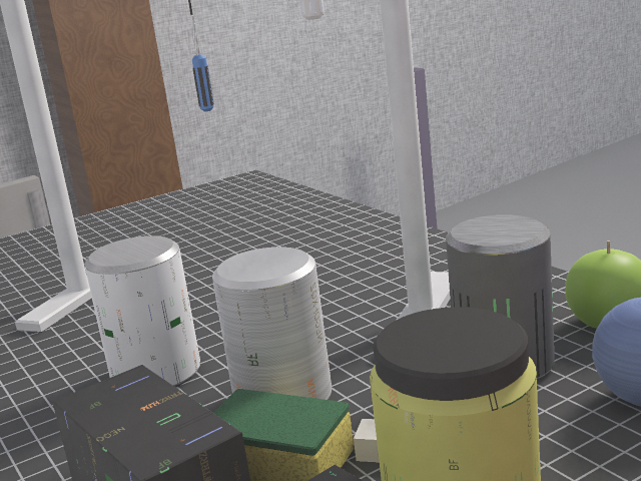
Input: how far behind the sponge at pixel (x=288, y=433), depth-wise, is pixel (x=65, y=214)? Use cm.
Output: 32.2
Input: Need depth of pixel (x=355, y=444) from the camera. Use cm.
Output: 55.8
Input: Now find how far the sponge at pixel (x=288, y=433) is from the screwdriver at pixel (x=201, y=74). Use cm.
Output: 34.4
Input: Is pixel (x=106, y=167) farther from the camera than the can at pixel (x=272, y=323)?
Output: yes
Input: How far does the screwdriver at pixel (x=201, y=74) lie from the point of view of this shot? Use cm.
Output: 74.2
